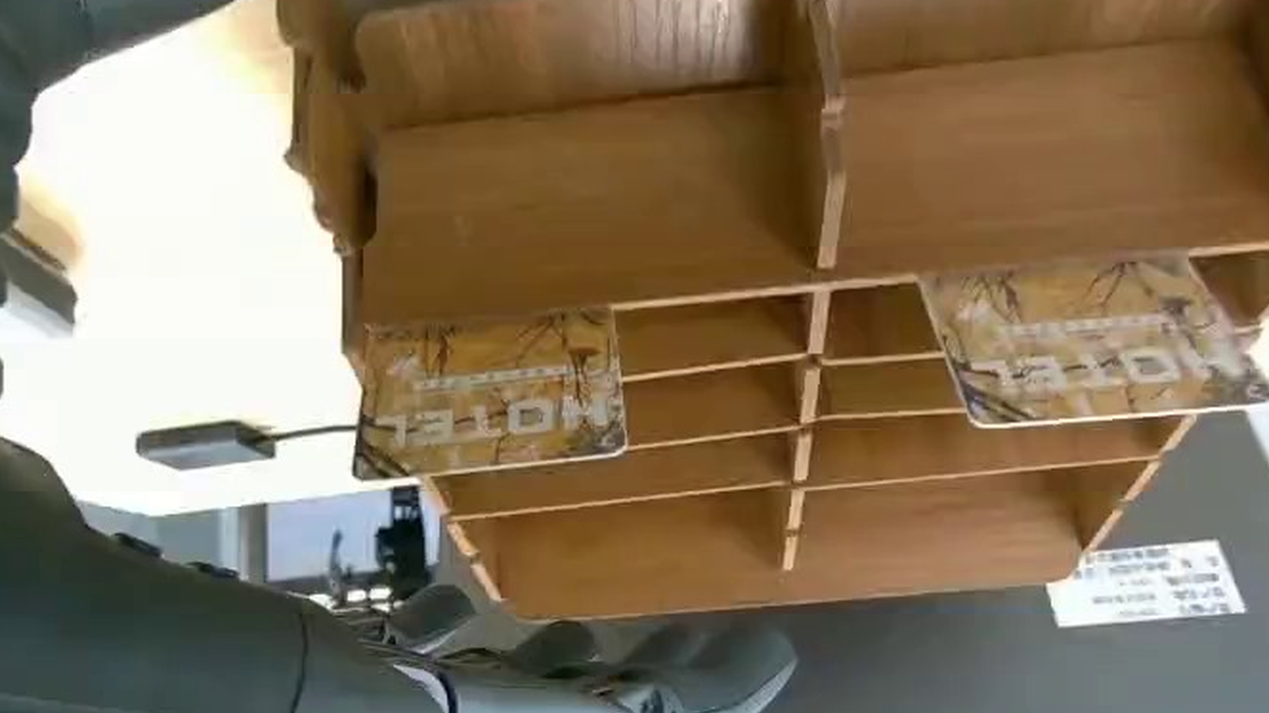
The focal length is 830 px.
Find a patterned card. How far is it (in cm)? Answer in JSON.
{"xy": [1076, 339], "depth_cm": 16.2}
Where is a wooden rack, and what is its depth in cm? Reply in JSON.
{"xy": [706, 148], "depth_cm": 19.0}
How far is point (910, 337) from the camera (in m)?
0.197
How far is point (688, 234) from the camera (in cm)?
18.3
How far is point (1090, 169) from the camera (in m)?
0.179
